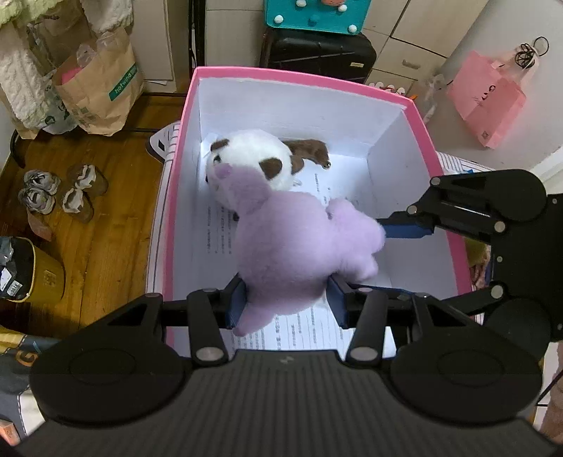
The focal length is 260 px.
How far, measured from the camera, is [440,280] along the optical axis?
0.188 meters

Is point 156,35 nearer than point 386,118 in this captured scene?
No

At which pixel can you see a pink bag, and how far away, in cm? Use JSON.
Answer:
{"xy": [493, 102], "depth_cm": 64.2}

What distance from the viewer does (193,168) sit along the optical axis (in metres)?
0.212

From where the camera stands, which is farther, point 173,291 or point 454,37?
point 454,37

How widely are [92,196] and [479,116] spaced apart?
154.5cm

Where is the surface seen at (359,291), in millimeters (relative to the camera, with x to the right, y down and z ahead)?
(36, 35, 119)

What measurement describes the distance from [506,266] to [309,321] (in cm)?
17.7

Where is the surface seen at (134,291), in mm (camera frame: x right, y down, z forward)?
(-522, 259, 782)

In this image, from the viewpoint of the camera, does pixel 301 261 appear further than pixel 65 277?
No

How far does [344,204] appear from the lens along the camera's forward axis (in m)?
0.173

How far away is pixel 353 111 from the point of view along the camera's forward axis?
0.238 metres

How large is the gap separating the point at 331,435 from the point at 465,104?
111.9 cm

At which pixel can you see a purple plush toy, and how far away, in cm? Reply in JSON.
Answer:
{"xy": [296, 246], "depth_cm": 14.2}

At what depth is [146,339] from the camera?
0.202ft

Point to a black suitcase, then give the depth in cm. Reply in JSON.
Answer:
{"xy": [317, 53], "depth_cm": 67.4}

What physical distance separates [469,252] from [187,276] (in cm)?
31.7

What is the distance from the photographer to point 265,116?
0.788 feet

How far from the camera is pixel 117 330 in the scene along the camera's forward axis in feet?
0.206

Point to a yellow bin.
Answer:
[39, 274]

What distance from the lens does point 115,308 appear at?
0.743 metres
